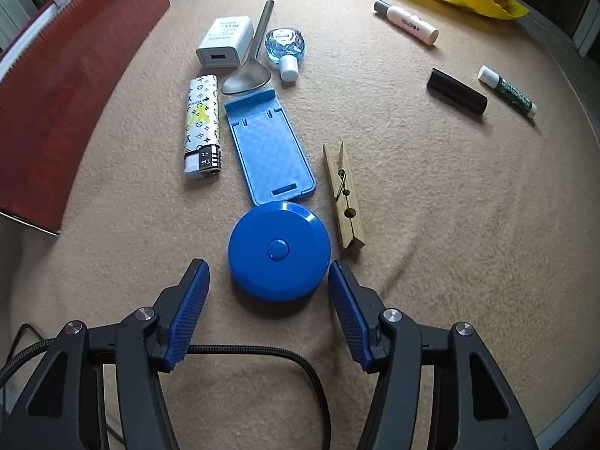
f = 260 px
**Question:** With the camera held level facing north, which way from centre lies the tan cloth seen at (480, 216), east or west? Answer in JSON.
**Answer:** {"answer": "east"}

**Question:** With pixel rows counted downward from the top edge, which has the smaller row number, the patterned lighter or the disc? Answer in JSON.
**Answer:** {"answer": "the patterned lighter"}

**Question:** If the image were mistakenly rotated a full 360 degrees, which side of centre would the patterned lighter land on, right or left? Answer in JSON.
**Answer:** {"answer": "left"}

